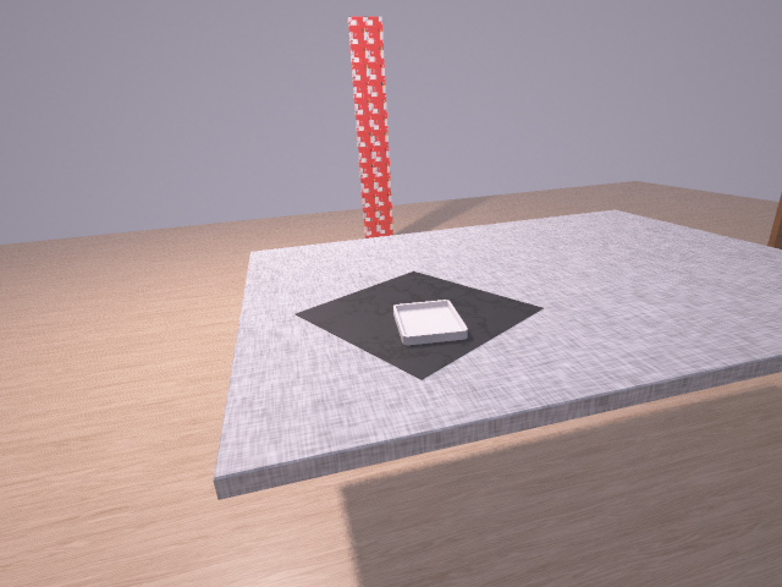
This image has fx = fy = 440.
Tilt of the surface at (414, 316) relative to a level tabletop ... 0 deg
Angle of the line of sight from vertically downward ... 69 deg
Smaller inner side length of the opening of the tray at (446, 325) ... 9.0 centimetres
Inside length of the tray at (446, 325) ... 11.5 centimetres
